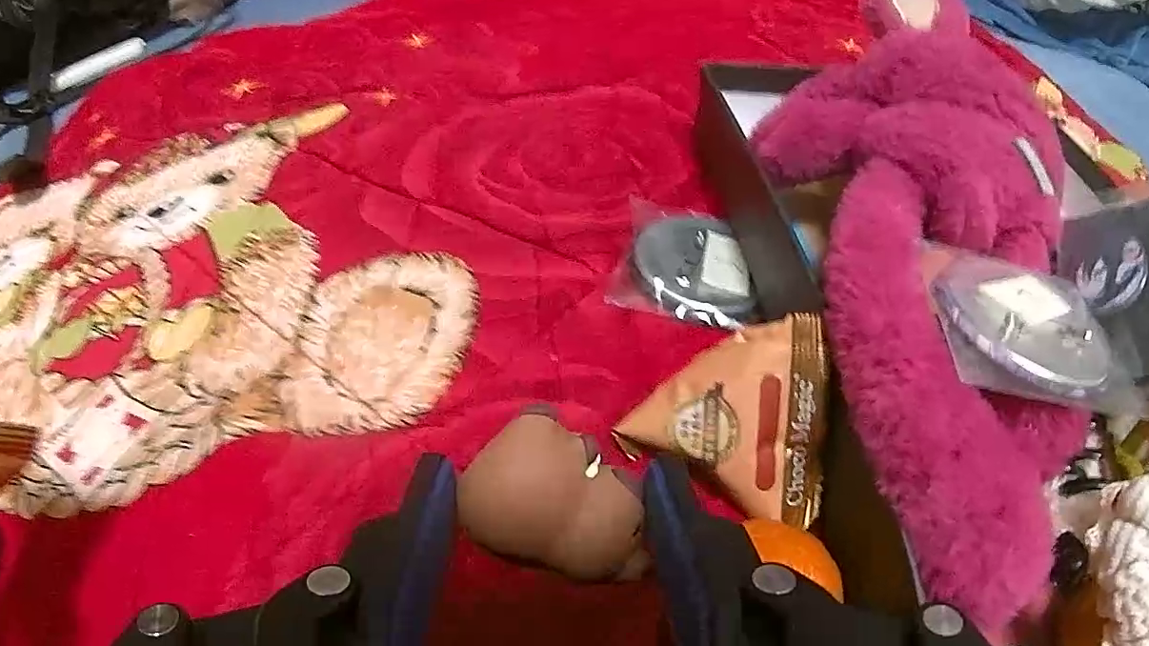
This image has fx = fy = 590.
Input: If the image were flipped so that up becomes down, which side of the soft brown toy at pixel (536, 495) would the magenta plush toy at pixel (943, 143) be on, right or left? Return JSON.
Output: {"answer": "right"}
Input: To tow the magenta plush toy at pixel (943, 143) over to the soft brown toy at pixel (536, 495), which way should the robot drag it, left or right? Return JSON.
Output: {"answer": "left"}
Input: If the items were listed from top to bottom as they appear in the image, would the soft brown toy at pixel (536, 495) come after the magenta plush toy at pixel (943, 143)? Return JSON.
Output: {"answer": "yes"}
